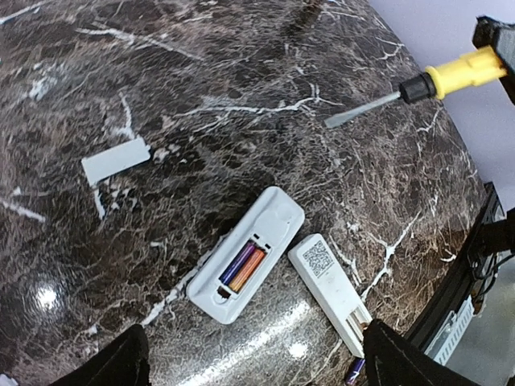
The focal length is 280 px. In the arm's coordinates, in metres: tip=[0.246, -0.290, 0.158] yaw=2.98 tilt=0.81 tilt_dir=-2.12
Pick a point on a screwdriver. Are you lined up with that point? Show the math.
Screwdriver: at (465, 74)
Going straight down, the gripper lands at: (194, 307)
Error right in the image ~ 0.101 m
Error up in the image ~ 0.117 m
Image right, in the arm's axes = (cos(yaw), sin(yaw)) = (cos(2.98), sin(2.98)) = (-0.987, 0.161)
Image up, in the arm's axes = (-sin(yaw), cos(yaw)) = (-0.161, -0.987)
Move = error right * image right + error up * image up = 0.101 * (-0.987, 0.161) + 0.117 * (-0.161, -0.987) = (-0.119, -0.099) m
Goal = tip + move = (0.246, -0.290) + (-0.119, -0.099) = (0.127, -0.389) m
Distance to move = sqrt((-0.119)**2 + (-0.099)**2) = 0.155 m
Lined up (within 0.02 m)? 0.155 >= 0.02, so no
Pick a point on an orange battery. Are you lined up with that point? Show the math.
Orange battery: at (247, 269)
Going straight down, the gripper lands at: (194, 307)
Error right in the image ~ 0.042 m
Error up in the image ~ 0.034 m
Image right, in the arm's axes = (cos(yaw), sin(yaw)) = (cos(2.98), sin(2.98)) = (-0.987, 0.161)
Image up, in the arm's axes = (-sin(yaw), cos(yaw)) = (-0.161, -0.987)
Move = error right * image right + error up * image up = 0.042 * (-0.987, 0.161) + 0.034 * (-0.161, -0.987) = (-0.047, -0.027) m
Goal = tip + move = (0.246, -0.290) + (-0.047, -0.027) = (0.199, -0.317) m
Distance to move = sqrt((-0.047)**2 + (-0.027)**2) = 0.054 m
Lined up (within 0.02 m)? 0.054 >= 0.02, so no
